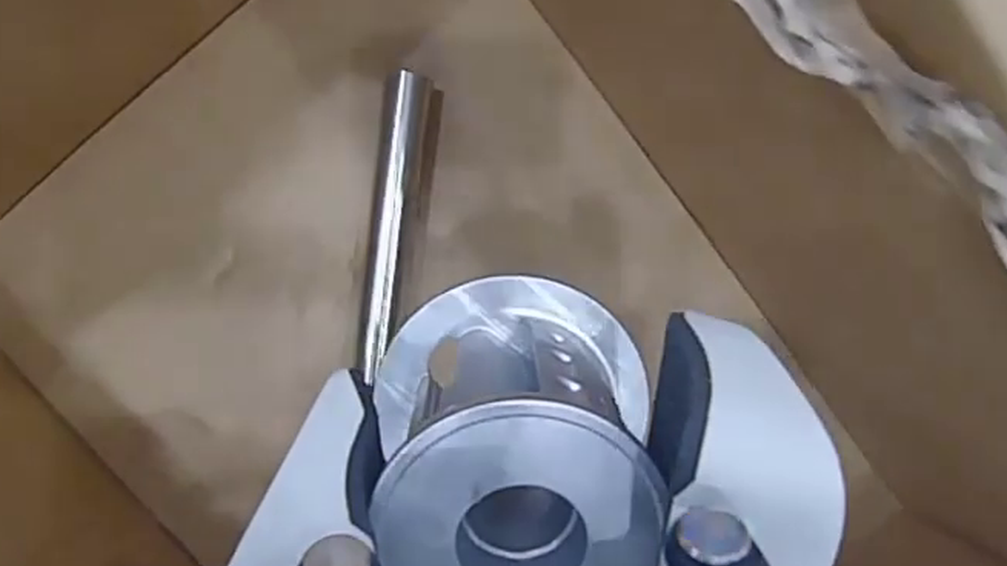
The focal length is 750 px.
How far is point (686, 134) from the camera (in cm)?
21.7
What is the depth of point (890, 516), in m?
0.276
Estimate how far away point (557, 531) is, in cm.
10.6
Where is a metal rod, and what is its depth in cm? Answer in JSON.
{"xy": [406, 97], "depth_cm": 24.2}
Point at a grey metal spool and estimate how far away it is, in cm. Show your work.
Pixel: (515, 514)
Edges: (383, 473), (657, 473)
Size in pixels = 657 − 383 = 274 px
Physical size ≈ 3.7 cm
Depth = focal length × physical size / size in pixels = 750 × 3.7 / 274 = 10.1 cm
